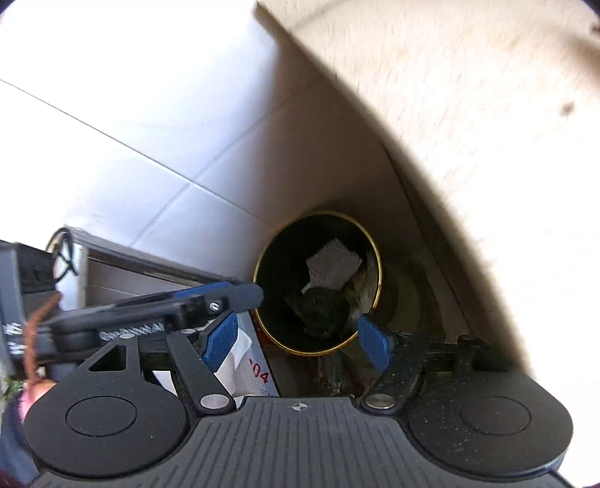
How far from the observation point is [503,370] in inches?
2.36

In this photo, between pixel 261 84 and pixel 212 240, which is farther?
pixel 212 240

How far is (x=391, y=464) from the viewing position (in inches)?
1.53

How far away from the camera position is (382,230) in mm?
546

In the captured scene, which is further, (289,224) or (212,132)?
(289,224)

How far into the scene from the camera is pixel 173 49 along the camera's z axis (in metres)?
0.18

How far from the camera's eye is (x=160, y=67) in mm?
187

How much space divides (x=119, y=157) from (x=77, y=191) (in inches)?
3.06

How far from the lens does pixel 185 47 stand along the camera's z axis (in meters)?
0.18

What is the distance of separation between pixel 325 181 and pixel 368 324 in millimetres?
305

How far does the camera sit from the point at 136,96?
0.20 metres

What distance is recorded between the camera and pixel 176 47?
178 mm

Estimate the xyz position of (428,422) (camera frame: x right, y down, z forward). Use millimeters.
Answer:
(27, 36, 47)

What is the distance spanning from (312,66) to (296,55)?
0.02 m

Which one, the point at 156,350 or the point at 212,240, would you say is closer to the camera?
the point at 156,350

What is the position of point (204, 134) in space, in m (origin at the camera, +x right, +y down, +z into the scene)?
(-0.103, -0.130, 0.267)

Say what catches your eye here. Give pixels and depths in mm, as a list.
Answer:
- bin [318,287]: 492 mm

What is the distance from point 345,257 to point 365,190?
118mm
